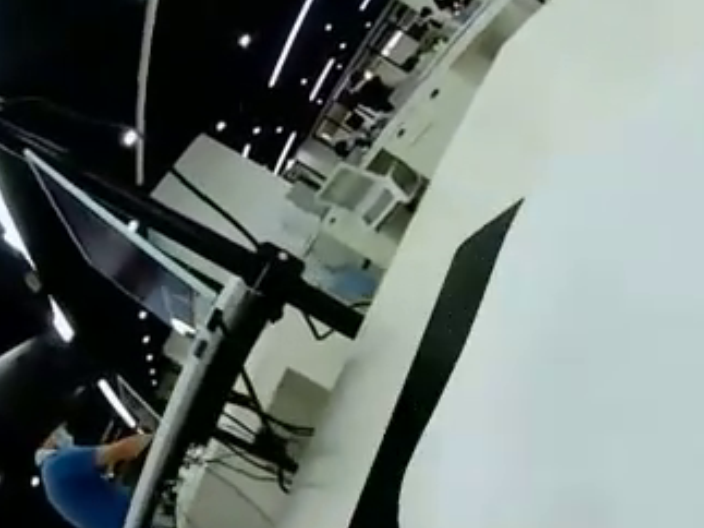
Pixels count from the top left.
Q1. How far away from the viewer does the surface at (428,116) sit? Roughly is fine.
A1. 252cm

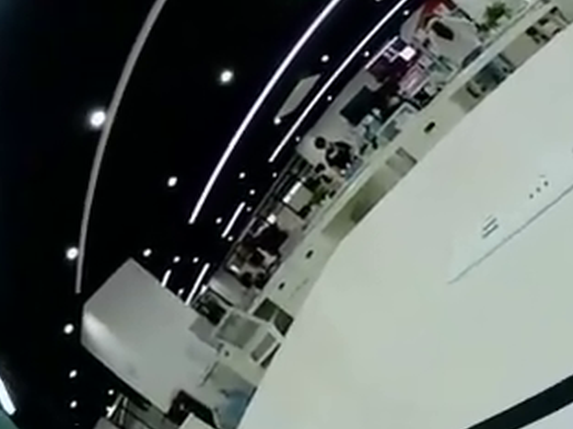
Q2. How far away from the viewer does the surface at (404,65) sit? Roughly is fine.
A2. 458cm

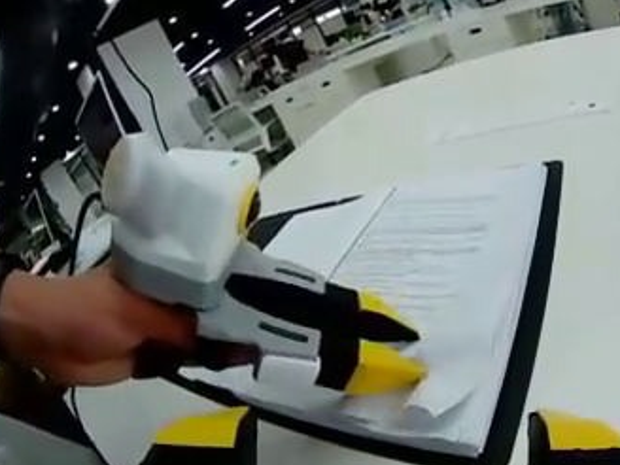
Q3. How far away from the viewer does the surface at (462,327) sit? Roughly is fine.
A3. 24cm

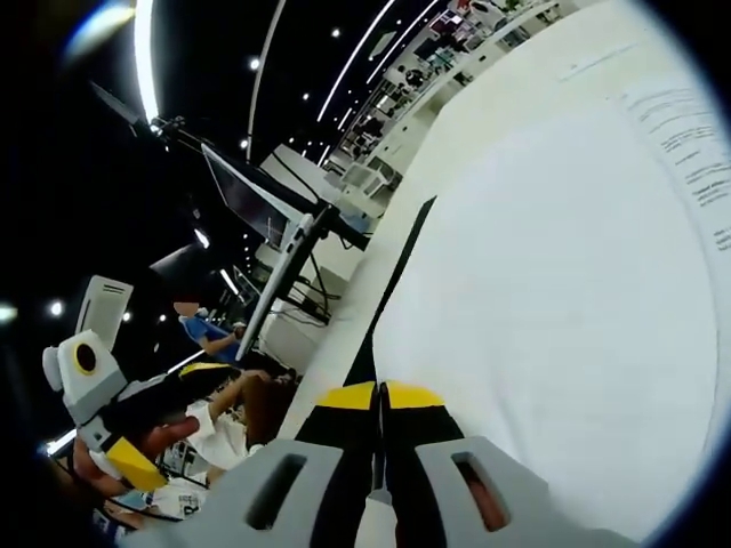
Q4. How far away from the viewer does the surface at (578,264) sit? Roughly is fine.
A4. 9cm

